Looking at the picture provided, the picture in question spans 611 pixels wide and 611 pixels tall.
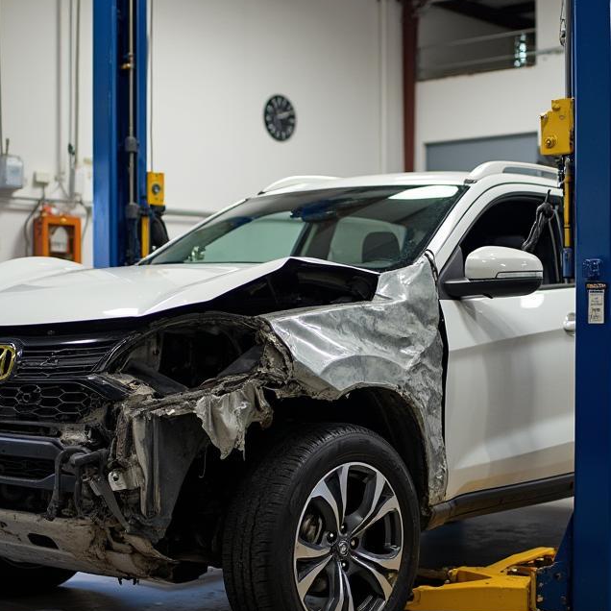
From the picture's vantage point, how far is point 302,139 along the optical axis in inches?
535

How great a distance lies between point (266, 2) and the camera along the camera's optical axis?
13177 mm

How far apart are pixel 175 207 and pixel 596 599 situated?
8593mm

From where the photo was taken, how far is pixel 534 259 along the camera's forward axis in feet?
13.1

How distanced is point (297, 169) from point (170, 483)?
1045cm

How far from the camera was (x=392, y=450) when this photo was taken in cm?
373

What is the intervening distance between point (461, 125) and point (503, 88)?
703mm

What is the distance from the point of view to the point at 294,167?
13.5m

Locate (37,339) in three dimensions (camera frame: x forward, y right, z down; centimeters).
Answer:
(356, -82, 10)

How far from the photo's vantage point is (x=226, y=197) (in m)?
12.6

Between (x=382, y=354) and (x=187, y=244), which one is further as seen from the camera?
(x=187, y=244)

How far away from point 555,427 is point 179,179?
8.08 meters

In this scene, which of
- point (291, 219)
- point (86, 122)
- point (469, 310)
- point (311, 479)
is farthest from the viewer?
point (86, 122)

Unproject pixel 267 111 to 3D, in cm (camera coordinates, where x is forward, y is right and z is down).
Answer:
(1312, -43, -217)

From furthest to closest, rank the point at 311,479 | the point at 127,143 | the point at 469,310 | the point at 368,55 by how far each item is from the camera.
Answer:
1. the point at 368,55
2. the point at 127,143
3. the point at 469,310
4. the point at 311,479

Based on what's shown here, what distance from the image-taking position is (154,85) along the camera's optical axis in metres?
11.8

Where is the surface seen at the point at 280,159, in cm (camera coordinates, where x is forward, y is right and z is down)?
(1325, -29, -165)

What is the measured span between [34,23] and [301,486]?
8.29 m

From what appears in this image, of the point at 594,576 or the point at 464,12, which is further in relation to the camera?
the point at 464,12

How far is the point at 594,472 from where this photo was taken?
398 cm

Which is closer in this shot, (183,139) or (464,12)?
(183,139)

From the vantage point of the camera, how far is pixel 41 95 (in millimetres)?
10711

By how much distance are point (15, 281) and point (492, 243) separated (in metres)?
1.81
